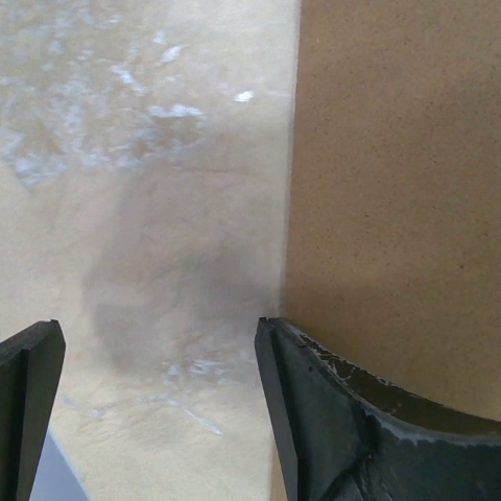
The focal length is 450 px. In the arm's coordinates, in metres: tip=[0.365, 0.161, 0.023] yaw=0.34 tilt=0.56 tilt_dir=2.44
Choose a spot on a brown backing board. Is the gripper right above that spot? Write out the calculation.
Brown backing board: pixel (454, 282)
Where the gripper would land: (175, 313)
Error right in the image ~ 0.085 m
Error up in the image ~ 0.024 m
Image right, in the arm's axes = (cos(yaw), sin(yaw)) = (cos(0.34), sin(0.34)) = (0.943, 0.333)
Image up, in the arm's axes = (-sin(yaw), cos(yaw)) = (-0.333, 0.943)
Move = error right * image right + error up * image up = 0.085 * (0.943, 0.333) + 0.024 * (-0.333, 0.943) = (0.072, 0.051) m
New position = tip + move = (0.365, 0.161) + (0.072, 0.051) = (0.437, 0.212) m
Distance to move = sqrt(0.072**2 + 0.051**2) = 0.088 m
Lined up (within 0.02 m)? 0.088 >= 0.02, so no
